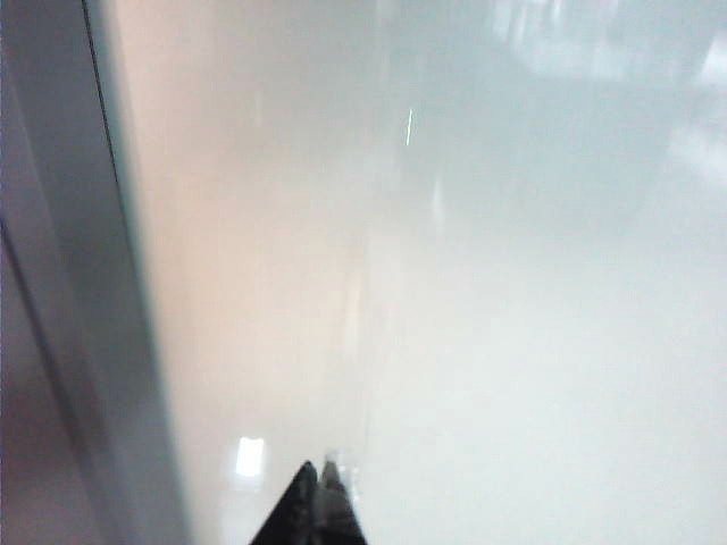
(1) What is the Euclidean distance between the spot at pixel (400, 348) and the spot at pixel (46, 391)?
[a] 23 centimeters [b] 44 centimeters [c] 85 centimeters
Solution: [a]
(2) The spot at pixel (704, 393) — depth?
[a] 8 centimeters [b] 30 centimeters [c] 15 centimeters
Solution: [b]
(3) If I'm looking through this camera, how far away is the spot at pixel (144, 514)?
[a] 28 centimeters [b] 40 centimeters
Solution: [b]
